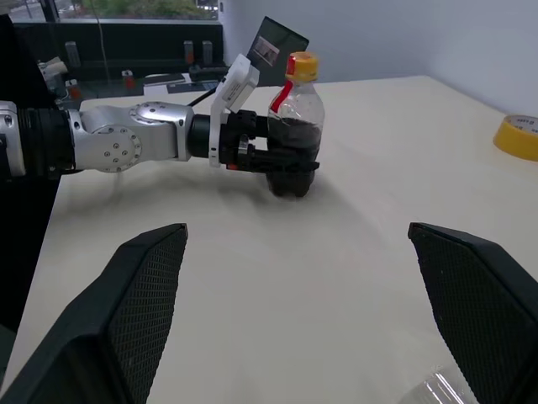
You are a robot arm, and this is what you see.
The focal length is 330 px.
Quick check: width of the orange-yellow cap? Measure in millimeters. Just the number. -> 30
